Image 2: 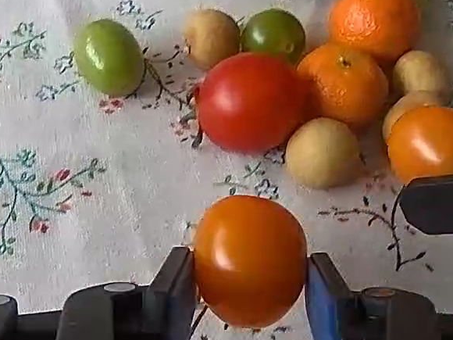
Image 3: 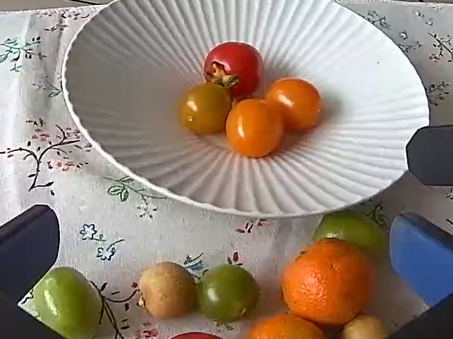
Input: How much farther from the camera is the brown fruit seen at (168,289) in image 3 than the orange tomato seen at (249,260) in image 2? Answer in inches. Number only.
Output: 2.7
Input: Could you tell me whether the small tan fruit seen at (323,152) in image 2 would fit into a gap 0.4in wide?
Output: no
